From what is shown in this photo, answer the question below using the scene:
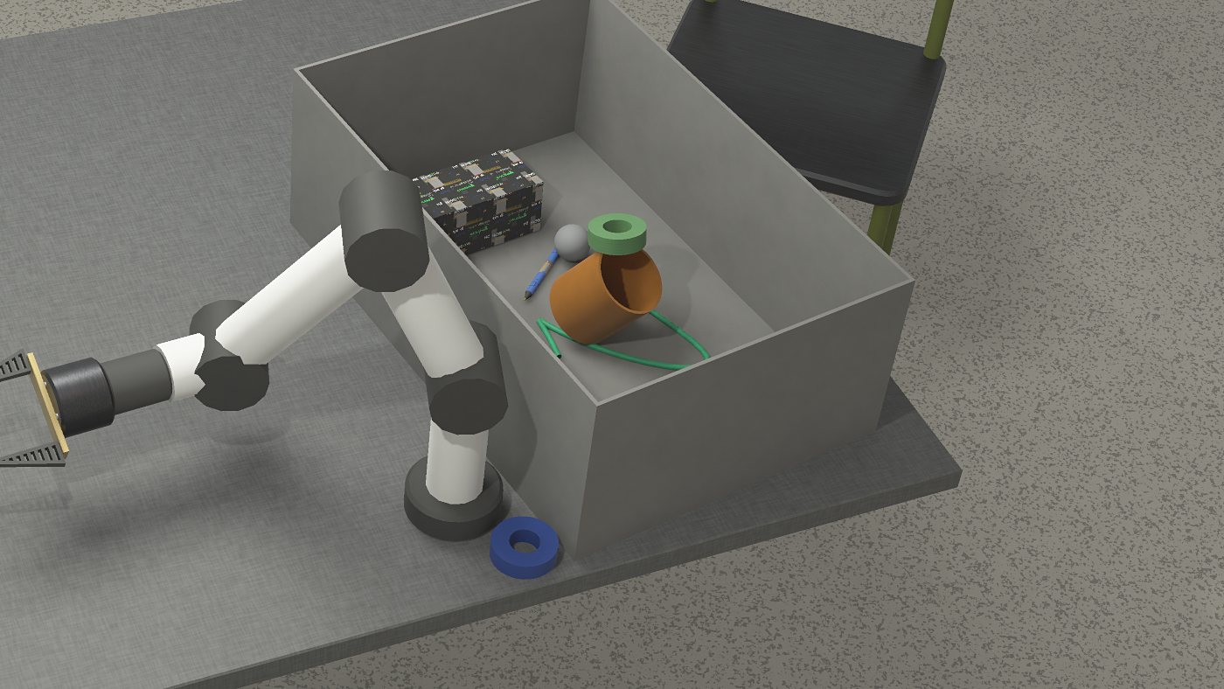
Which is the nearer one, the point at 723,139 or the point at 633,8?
the point at 723,139

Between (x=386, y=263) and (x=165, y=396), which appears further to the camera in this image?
(x=165, y=396)

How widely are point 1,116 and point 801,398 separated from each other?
1.053 metres

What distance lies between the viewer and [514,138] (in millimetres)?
2794

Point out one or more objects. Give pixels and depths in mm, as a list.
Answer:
- mug [605,295]: 2470 mm

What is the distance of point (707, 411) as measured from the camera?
2.295 meters

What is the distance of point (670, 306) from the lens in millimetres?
2626

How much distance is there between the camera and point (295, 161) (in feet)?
8.507

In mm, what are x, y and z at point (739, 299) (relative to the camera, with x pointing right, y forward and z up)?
(147, 2648, 52)

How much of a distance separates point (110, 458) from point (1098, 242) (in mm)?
2339

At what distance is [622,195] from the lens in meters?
2.766

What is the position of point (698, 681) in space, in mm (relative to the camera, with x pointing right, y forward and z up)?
(125, 3333, -491)

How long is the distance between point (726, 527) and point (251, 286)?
0.616 metres

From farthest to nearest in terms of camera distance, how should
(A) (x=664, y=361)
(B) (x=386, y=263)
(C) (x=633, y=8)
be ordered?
(C) (x=633, y=8), (A) (x=664, y=361), (B) (x=386, y=263)

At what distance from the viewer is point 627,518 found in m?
2.332

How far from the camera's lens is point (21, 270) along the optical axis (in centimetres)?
255.3

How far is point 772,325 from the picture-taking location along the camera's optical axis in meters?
2.613

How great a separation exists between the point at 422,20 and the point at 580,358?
664mm
